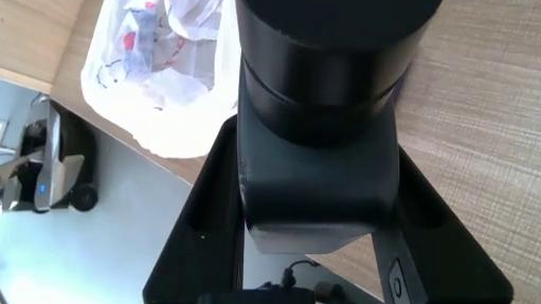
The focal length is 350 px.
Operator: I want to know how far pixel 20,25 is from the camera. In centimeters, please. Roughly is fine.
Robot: 62 centimeters.
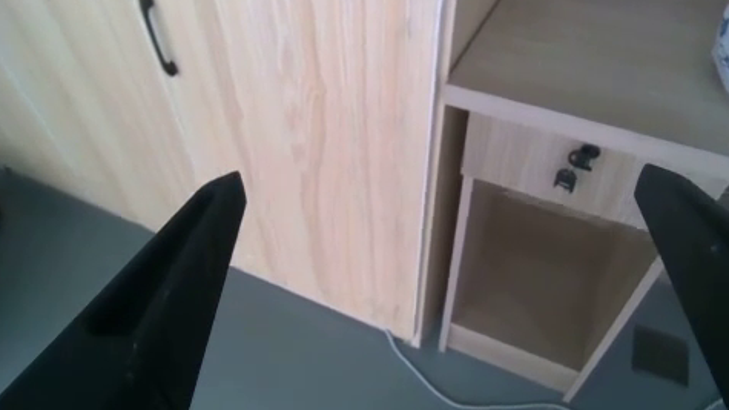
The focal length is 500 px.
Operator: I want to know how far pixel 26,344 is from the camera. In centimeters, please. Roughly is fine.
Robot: 108 centimeters.
